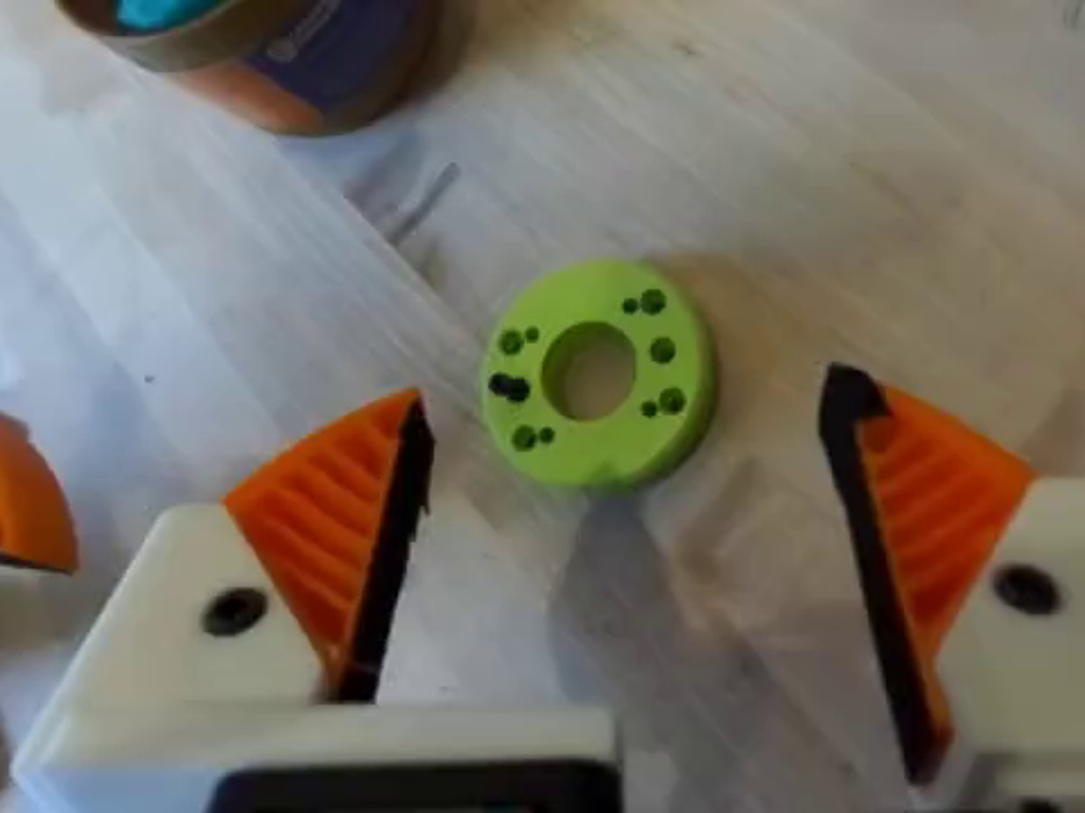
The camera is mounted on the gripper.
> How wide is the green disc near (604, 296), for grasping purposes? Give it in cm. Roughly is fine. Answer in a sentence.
A gripper closing on the green disc near (604, 296) needs an opening of about 9 cm.
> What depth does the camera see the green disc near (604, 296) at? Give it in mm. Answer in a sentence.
The camera sees the green disc near (604, 296) at a depth of 327 mm.
